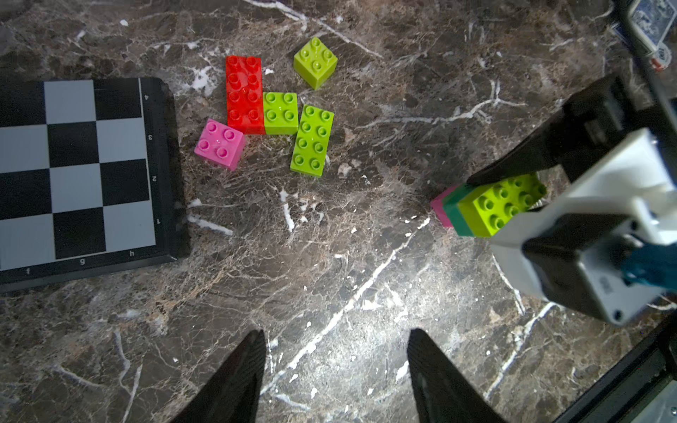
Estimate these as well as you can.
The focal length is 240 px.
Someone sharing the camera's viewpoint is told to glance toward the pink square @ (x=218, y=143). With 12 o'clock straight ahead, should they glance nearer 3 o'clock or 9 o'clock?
9 o'clock

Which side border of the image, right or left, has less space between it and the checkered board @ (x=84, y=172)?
left

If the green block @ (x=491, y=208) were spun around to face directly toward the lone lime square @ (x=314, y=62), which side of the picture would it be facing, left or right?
left

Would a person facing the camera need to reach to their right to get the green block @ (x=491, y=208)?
no

